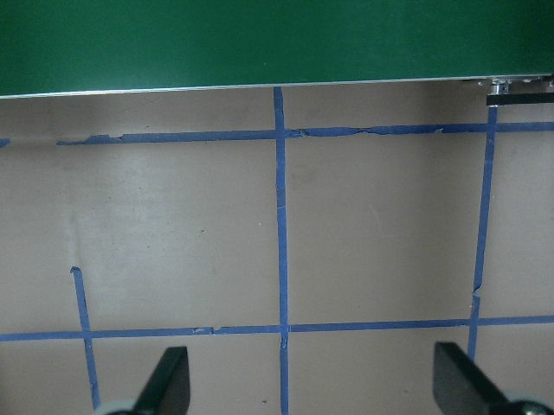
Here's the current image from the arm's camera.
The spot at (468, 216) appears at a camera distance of 47.5 centimeters.
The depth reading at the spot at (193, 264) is 48.3 centimeters.
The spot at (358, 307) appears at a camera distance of 49.8 centimeters.
